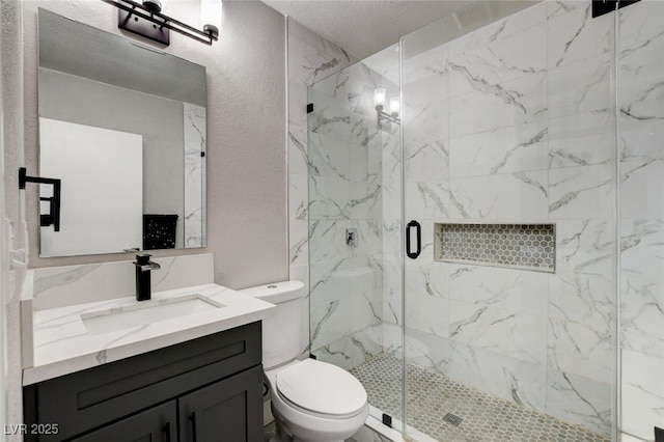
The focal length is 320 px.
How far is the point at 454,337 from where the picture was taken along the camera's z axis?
7.14 feet

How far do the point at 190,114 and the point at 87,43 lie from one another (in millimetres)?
441

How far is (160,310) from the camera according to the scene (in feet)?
4.35

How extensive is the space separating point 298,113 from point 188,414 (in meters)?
1.67

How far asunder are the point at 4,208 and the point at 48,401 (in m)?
0.58

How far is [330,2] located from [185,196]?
4.45ft

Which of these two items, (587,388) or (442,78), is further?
(442,78)

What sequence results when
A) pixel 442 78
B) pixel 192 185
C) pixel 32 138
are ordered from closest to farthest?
1. pixel 32 138
2. pixel 192 185
3. pixel 442 78

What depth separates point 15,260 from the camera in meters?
0.65

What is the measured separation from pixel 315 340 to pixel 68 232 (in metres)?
1.46

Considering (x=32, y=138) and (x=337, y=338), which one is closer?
(x=32, y=138)

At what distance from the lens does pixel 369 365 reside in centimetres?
226

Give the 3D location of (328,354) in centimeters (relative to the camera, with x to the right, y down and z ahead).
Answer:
(-2, 88, 214)

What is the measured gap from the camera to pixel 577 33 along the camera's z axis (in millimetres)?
1687

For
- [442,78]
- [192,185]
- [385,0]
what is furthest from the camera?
[442,78]

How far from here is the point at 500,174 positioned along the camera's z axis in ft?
6.45

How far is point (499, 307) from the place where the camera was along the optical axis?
2.00 metres

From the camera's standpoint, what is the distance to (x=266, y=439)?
1729mm

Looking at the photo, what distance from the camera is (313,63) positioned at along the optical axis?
2145 millimetres

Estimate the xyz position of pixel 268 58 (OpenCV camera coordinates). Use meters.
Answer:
(-0.37, -0.95, 1.89)

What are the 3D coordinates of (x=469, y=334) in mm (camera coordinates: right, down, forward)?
(899, 743, 2119)

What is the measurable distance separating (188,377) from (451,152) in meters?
1.94
